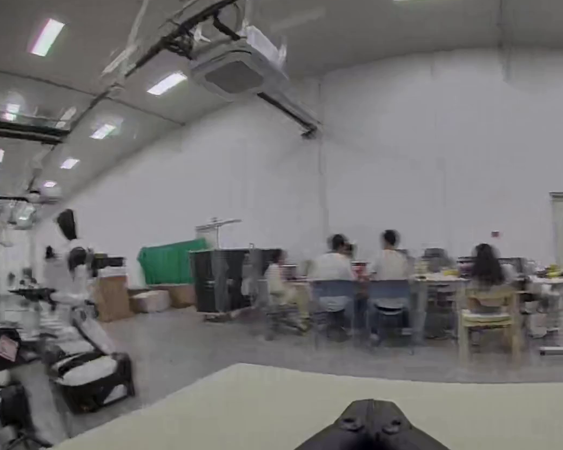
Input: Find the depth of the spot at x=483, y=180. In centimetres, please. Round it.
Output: 488 centimetres.
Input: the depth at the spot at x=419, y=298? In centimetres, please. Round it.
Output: 303 centimetres.
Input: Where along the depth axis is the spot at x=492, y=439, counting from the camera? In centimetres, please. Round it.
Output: 56 centimetres.
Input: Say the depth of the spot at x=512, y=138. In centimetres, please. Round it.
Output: 461 centimetres.
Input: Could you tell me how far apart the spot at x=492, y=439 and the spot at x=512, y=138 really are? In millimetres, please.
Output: 5988 millimetres.
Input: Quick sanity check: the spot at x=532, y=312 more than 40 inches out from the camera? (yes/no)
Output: Yes.
